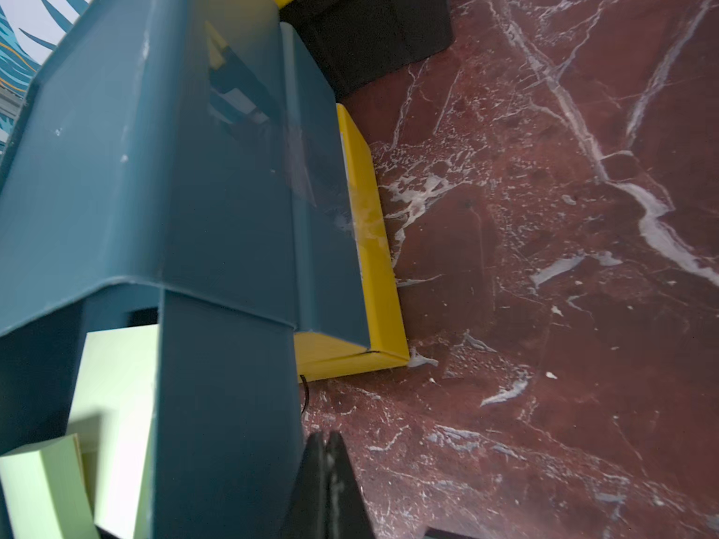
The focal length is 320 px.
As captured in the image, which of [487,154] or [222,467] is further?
[487,154]

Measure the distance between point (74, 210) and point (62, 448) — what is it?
0.123 m

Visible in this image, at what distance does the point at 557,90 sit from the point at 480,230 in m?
0.123

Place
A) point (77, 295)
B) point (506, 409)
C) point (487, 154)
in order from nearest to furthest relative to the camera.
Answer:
point (77, 295) → point (506, 409) → point (487, 154)

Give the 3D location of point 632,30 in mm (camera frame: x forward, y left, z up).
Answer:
(267, -206, 170)

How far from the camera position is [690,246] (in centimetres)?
21.6

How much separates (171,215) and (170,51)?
65 millimetres

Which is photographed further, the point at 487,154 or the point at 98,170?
the point at 487,154

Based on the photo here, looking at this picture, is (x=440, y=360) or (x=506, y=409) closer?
(x=506, y=409)

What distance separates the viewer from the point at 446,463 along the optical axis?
232mm

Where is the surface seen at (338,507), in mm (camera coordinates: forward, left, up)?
(67, 5, -47)

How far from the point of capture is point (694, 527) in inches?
7.18

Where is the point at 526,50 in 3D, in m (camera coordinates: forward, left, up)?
(0.300, -0.146, 0.182)

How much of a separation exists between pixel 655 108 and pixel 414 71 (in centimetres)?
20.4

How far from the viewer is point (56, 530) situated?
5.26 inches

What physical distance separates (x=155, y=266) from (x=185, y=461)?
0.049 meters

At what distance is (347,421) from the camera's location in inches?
10.62

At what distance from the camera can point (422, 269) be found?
281 millimetres

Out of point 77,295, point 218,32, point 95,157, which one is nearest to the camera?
point 77,295

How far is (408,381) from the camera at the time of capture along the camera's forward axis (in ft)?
0.850

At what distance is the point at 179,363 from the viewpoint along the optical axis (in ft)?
0.272

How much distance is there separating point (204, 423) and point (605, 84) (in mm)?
337

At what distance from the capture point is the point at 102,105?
0.116 m
